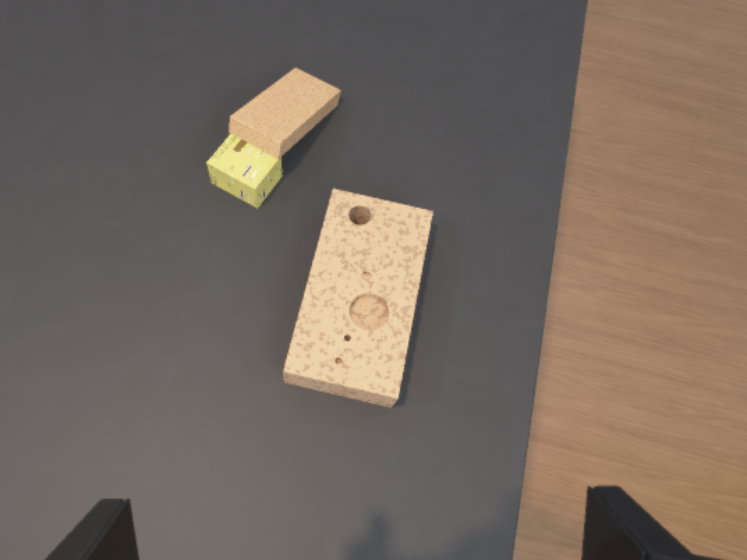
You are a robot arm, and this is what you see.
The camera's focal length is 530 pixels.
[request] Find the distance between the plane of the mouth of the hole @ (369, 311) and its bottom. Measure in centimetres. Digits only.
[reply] 0.9
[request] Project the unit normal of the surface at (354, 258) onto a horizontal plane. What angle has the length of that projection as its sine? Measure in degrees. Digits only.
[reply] 0
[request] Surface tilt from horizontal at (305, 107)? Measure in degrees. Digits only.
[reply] 17
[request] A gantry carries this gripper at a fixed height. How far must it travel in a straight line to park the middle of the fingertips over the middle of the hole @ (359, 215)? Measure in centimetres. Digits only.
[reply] 24.4
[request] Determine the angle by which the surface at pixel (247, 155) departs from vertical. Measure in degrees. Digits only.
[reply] 90
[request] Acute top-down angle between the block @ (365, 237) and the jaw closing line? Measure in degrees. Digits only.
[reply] 76
